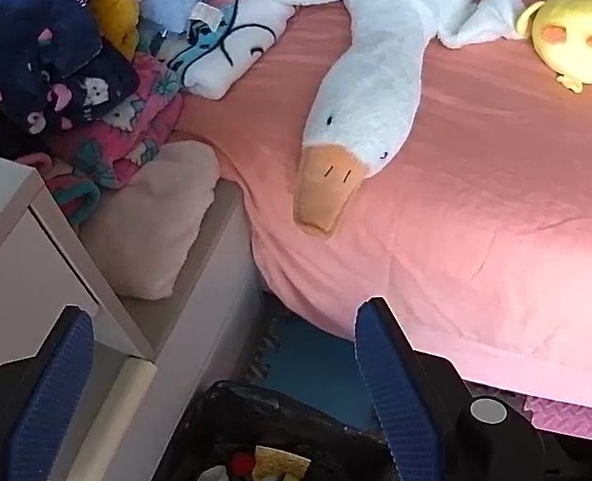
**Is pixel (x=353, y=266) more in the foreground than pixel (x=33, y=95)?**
no

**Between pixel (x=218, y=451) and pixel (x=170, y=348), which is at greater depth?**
pixel (x=218, y=451)

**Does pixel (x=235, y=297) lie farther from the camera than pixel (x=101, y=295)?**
yes

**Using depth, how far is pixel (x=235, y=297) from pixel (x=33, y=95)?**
0.451m

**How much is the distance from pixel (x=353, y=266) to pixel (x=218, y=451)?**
0.420m

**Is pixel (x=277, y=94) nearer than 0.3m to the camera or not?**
no

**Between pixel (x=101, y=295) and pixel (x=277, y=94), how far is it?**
0.424m

